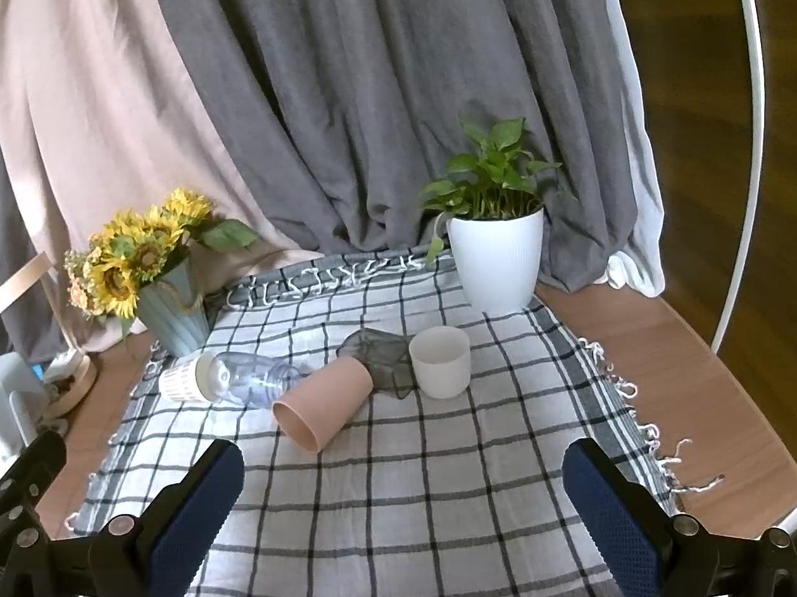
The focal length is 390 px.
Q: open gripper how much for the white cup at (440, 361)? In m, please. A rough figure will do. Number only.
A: 0.06
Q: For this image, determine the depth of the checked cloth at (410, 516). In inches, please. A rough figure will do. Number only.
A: 13
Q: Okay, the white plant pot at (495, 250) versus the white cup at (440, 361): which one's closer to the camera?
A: white cup
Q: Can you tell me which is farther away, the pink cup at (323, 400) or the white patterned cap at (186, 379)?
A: white patterned cap
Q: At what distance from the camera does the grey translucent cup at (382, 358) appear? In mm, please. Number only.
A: 445
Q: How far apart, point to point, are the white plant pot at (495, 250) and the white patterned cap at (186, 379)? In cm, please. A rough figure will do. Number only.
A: 45
